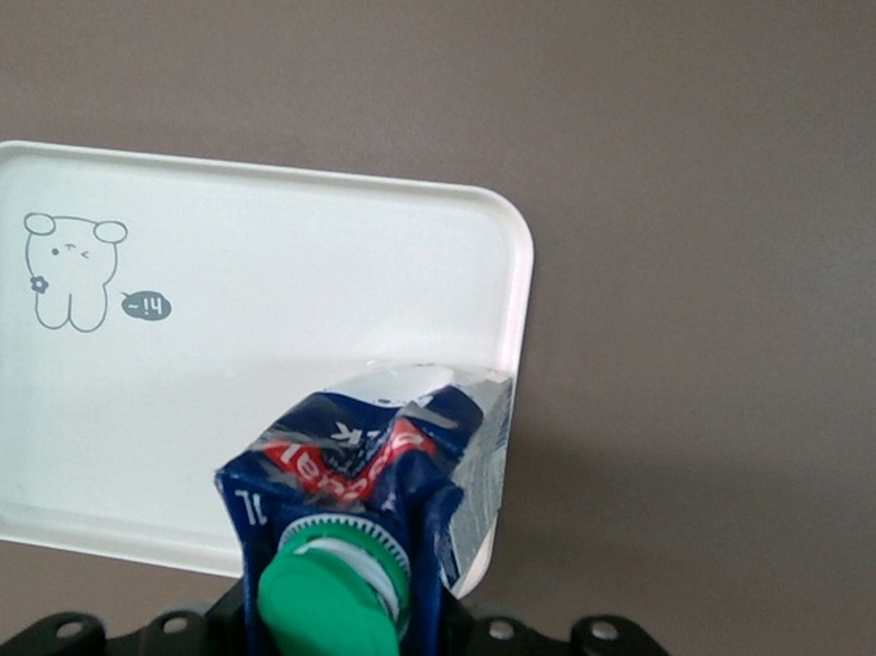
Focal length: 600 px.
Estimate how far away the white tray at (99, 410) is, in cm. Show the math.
True size ≈ 22.5 cm
Edge pixels: (212, 571), (252, 167)
Apparent size = sqrt((252 - 212)^2 + (571 - 167)^2) = 406 px
Distance from the camera = focal length * true size / apparent size = 600 * 22.5 / 406 = 33.3 cm
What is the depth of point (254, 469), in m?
0.119
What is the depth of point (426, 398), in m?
0.161
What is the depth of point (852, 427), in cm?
30.2
